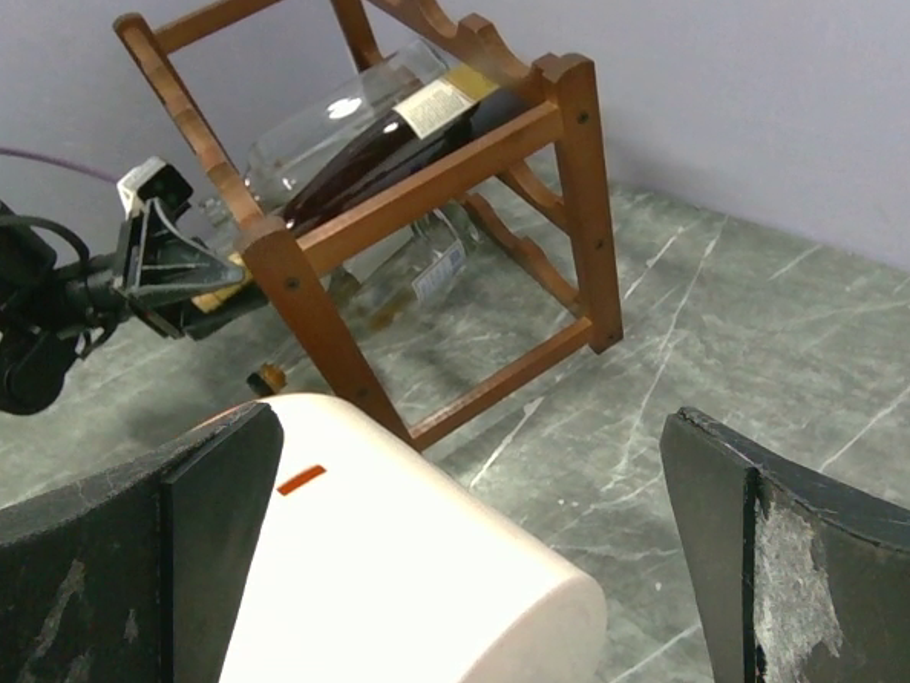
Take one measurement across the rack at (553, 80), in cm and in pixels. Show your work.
Real size ~ 22.7 cm
Edge pixels: (241, 251), (588, 58)
Apparent size = sqrt((588 - 241)**2 + (251 - 58)**2) = 397 px
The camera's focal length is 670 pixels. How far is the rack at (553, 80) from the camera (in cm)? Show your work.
Depth = focal length * real size / apparent size = 670 * 22.7 / 397 = 38.3 cm
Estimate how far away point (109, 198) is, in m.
0.75
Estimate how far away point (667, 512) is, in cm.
48.8
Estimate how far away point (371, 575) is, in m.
0.24
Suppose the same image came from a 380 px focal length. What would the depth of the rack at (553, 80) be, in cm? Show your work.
Depth = focal length * real size / apparent size = 380 * 22.7 / 397 = 21.7 cm
